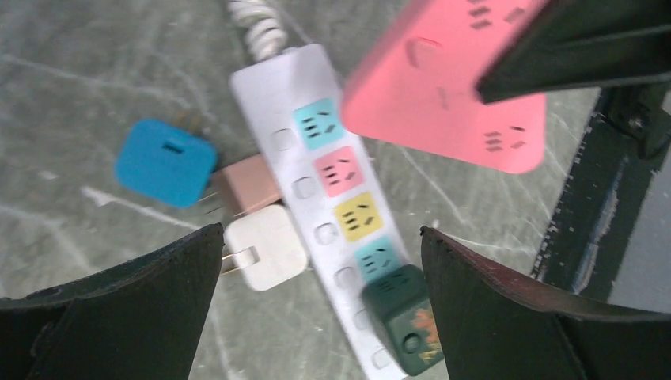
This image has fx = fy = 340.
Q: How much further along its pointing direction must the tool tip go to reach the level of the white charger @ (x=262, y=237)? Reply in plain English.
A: I'd say 68mm.
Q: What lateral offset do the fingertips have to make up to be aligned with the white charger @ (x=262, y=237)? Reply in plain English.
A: 54mm left to line up with the white charger @ (x=262, y=237).
